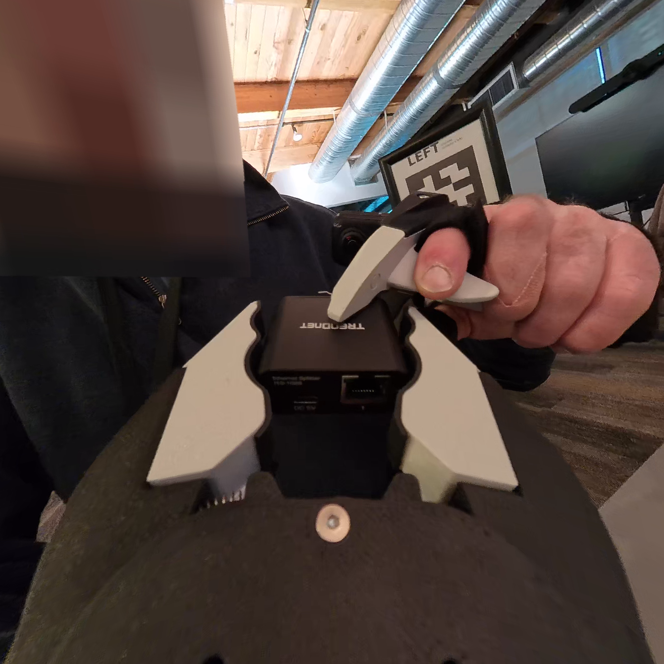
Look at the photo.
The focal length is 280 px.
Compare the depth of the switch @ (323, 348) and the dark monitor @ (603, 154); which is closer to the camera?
Should be the switch.
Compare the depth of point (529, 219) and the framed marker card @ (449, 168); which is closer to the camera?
Should be point (529, 219).
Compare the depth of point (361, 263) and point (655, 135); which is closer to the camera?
Should be point (361, 263).
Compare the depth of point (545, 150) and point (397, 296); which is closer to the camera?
Should be point (397, 296).
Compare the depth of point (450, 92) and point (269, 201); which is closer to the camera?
Should be point (269, 201).
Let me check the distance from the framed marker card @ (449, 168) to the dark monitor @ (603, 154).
My estimate is 129.6 in.
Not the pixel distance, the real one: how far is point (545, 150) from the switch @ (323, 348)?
Straight line: 163.5 in.
